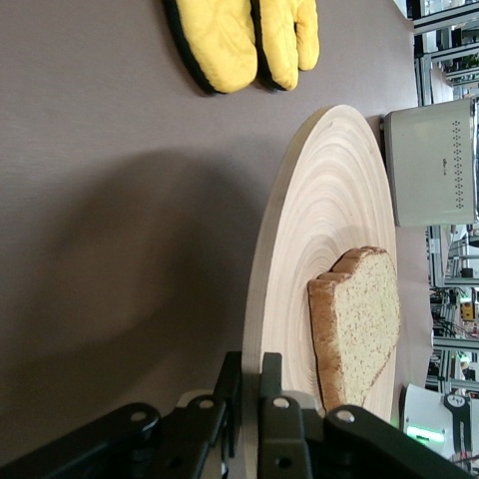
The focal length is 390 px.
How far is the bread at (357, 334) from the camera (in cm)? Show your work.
True size ≈ 10.8 cm
Endpoints: (348, 251), (364, 398)
Size in pixels = √((364 − 348)² + (398 − 251)²) = 148 px
Depth = focal length × true size / size in pixels = 390 × 10.8 / 148 = 28.5 cm
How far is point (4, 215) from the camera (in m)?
0.157
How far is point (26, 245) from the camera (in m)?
0.165
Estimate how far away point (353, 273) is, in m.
0.272
